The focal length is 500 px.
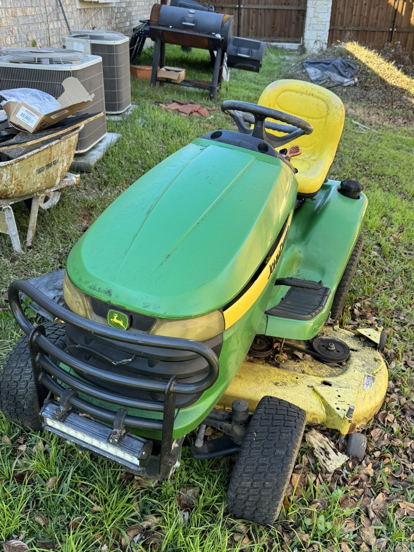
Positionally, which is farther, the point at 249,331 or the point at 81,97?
the point at 81,97

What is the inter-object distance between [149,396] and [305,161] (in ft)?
7.20

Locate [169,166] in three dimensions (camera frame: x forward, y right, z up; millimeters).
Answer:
(2266, -168, 491)

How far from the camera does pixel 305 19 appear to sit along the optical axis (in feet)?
47.2

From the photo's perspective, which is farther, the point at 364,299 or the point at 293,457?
the point at 364,299

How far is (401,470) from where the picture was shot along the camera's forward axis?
2.48 meters

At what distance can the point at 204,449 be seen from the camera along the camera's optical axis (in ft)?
7.20

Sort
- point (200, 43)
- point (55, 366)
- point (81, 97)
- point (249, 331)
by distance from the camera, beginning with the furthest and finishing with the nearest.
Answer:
point (200, 43) > point (81, 97) > point (249, 331) > point (55, 366)

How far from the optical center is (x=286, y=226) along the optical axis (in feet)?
7.97

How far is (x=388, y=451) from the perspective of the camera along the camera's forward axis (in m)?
2.59

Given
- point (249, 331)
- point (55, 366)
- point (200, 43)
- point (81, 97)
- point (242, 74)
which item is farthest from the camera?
point (242, 74)

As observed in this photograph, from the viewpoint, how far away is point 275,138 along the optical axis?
8.39 ft

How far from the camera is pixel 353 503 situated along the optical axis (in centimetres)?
226

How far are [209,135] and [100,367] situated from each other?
1336 mm

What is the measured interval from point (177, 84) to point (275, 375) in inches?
289

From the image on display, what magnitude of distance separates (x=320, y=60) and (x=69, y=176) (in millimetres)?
9486

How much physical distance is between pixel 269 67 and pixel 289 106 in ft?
31.2

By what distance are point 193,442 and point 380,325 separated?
1.82m

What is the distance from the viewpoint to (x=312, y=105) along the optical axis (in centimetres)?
351

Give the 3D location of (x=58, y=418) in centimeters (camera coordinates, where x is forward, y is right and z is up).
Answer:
(174, -51, -49)

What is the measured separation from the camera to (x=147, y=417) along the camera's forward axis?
1744 mm

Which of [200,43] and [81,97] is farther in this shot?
[200,43]

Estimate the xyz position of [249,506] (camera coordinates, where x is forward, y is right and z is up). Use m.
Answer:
(1.92, 0.16, -0.89)
